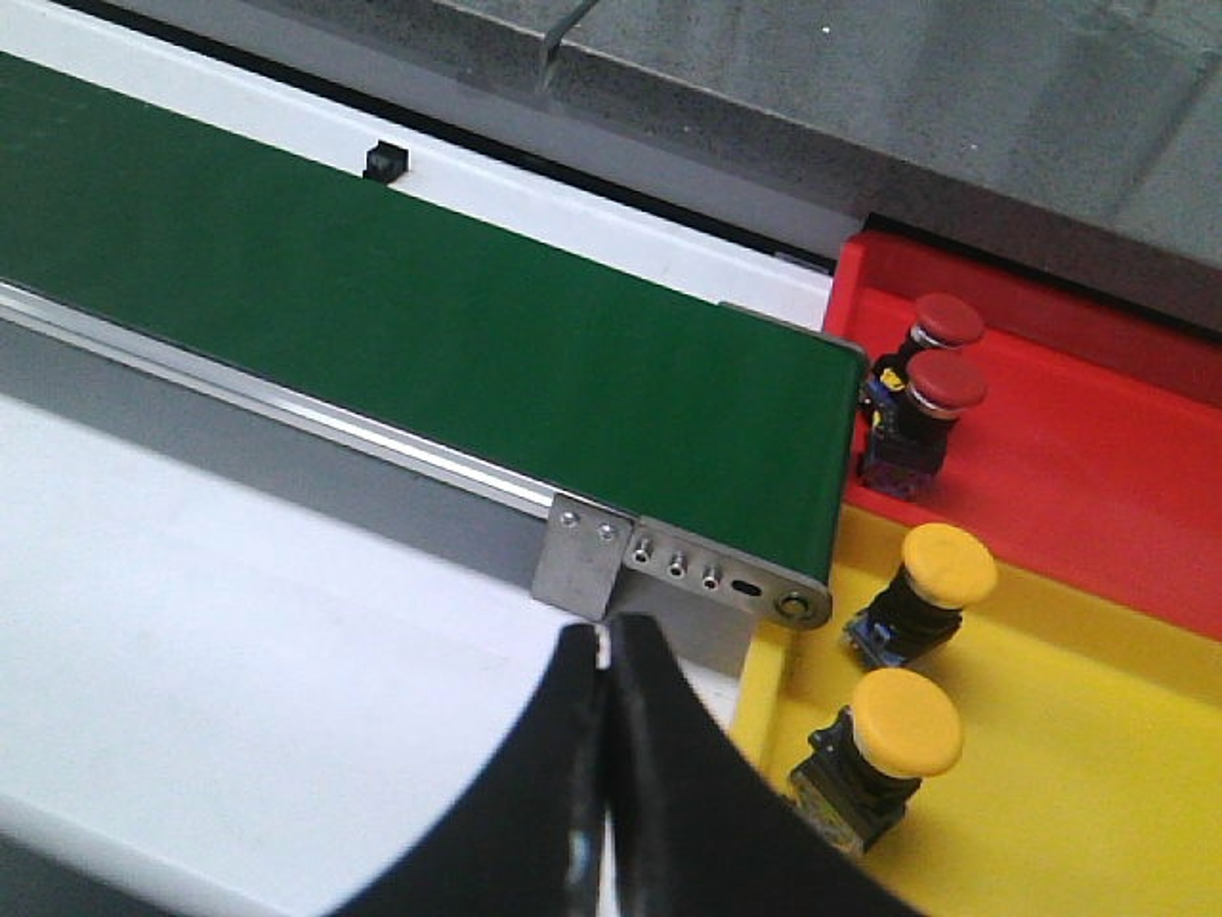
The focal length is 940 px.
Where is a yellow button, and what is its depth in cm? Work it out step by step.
Pixel: (905, 721)
Edges: (905, 669), (905, 776)
Size in the image = 776 - 669 = 107 px
True size ≈ 3.5 cm
Depth = focal length · true size / size in the image = 940 · 3.5 / 107 = 30.7 cm
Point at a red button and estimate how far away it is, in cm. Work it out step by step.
Pixel: (948, 319)
Edges: (917, 300), (979, 339)
Size in the image = √((979 - 917)² + (339 - 300)²) = 73 px
True size ≈ 3.6 cm
Depth = focal length · true size / size in the image = 940 · 3.6 / 73 = 46.4 cm
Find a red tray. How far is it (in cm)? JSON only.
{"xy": [1083, 469], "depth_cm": 53.6}
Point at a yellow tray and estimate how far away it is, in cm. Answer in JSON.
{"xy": [1079, 803], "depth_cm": 38.7}
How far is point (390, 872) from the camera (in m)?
0.066
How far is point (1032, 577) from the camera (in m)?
0.431
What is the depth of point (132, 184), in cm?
44.4
